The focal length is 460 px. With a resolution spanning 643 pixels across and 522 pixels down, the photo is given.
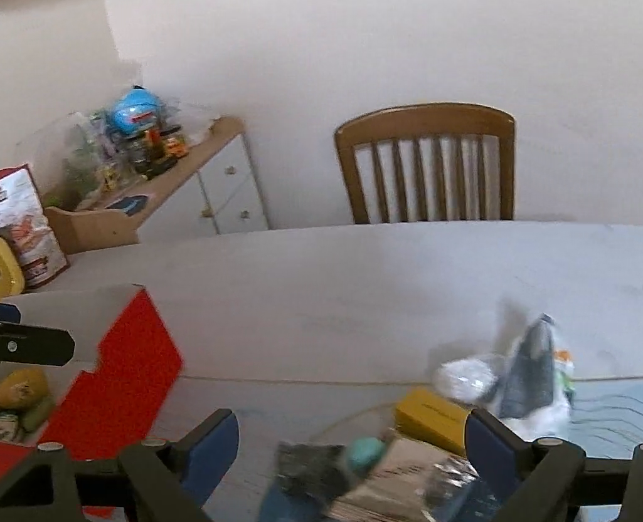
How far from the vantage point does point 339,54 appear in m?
1.14

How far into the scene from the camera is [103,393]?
353mm

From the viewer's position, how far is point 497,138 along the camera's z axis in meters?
1.06

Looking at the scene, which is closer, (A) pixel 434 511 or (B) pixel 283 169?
(A) pixel 434 511

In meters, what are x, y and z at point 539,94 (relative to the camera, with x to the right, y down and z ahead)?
(0.552, -0.443, 1.062)

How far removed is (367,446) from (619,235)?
43.3 centimetres

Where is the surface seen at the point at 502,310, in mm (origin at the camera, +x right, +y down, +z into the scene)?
(185, 49, 454)

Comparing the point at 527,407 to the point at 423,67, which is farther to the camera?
the point at 423,67

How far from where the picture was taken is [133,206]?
90.0cm

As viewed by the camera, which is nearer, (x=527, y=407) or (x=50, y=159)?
(x=527, y=407)

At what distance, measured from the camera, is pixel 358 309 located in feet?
1.67

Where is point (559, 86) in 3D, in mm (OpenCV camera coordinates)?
(600, -464, 1037)

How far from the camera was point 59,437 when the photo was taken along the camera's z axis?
11.55 inches

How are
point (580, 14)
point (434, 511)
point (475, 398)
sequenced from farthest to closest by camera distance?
point (580, 14)
point (475, 398)
point (434, 511)

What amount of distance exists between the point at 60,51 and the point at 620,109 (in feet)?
4.87

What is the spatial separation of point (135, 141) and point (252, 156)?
1.211 feet

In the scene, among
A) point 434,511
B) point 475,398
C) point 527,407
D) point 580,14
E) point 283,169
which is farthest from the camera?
point 283,169

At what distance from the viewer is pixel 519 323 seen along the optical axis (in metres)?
0.43

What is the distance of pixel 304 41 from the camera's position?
113.8 cm

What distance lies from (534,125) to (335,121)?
53.1cm

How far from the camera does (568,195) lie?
117.8cm

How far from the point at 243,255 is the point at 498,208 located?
745 millimetres

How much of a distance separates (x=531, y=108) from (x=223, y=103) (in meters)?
0.84
